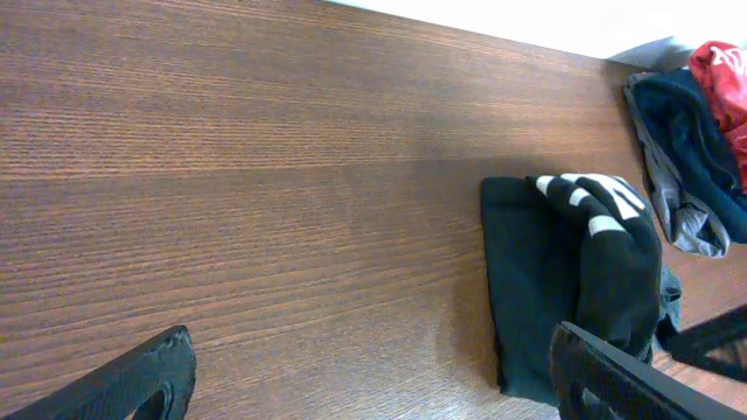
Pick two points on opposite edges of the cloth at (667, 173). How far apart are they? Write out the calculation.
Physical size ≈ 25.8 cm
Edges: (626, 85), (706, 256)
Size in the image = √((706 - 626)² + (256 - 85)²) = 189 px
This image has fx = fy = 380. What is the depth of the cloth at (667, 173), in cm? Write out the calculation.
Distance = focal length · physical size / size in the image = 380 · 25.8 / 189 = 51.9 cm
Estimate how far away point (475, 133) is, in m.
0.37
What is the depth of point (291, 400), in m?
0.22
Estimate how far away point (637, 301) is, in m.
0.27
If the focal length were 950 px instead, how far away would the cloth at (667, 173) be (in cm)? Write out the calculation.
Distance = focal length · physical size / size in the image = 950 · 25.8 / 189 = 129.7 cm
